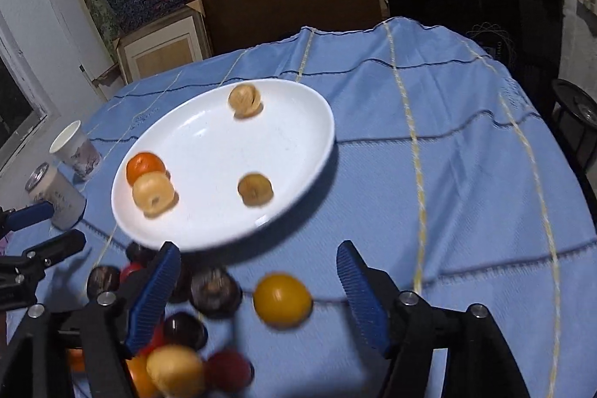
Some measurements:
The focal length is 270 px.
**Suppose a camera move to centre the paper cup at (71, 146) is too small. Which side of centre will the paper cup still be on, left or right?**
left

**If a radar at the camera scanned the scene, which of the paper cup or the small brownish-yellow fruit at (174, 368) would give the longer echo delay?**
the paper cup

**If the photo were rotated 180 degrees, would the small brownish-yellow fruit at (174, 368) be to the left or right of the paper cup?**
left

